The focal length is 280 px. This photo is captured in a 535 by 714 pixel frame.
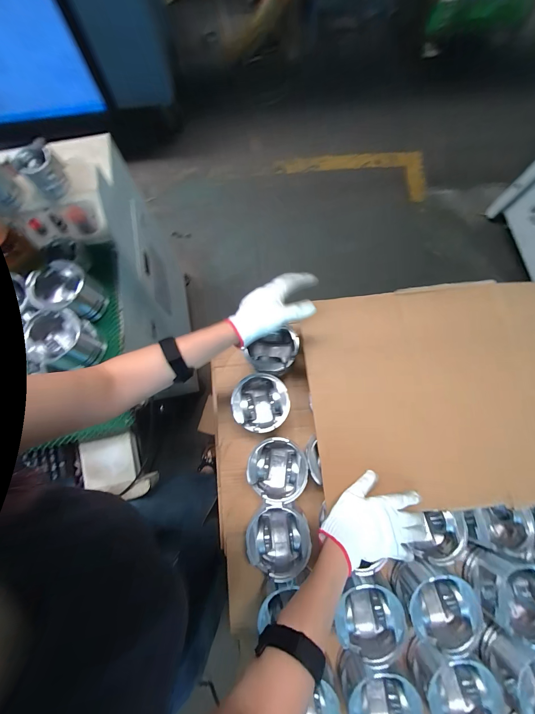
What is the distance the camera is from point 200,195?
5.262ft

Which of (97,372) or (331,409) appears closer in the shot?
(97,372)

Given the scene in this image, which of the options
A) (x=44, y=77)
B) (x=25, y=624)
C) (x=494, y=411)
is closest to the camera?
(x=25, y=624)

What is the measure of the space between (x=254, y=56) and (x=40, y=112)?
7.342 ft

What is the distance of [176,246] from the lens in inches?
65.23

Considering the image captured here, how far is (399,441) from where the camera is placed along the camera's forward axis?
1.810 feet

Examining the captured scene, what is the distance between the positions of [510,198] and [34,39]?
80.21 inches

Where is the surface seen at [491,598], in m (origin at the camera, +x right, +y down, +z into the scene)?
(0.372, 0.402, 0.466)

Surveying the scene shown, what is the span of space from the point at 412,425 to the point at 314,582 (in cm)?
33.7

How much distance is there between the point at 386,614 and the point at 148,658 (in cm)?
42.5

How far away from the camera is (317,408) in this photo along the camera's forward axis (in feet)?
1.838

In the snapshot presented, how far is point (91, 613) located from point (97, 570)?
2.7 centimetres

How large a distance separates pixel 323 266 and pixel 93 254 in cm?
135.9

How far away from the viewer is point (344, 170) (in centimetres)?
170.2

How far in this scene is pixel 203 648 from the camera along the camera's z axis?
478 millimetres

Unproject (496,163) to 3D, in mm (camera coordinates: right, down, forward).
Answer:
(1514, -1273, 1846)

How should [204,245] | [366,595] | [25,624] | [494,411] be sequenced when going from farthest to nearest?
[204,245] → [494,411] → [366,595] → [25,624]

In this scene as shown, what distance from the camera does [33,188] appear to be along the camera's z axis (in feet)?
2.167

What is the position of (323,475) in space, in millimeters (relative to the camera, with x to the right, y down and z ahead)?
(105, 223, 526)

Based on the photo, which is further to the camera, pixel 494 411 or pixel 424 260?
pixel 424 260

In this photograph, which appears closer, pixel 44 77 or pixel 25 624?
pixel 25 624

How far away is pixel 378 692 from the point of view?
1.549ft

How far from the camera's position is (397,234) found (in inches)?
65.82
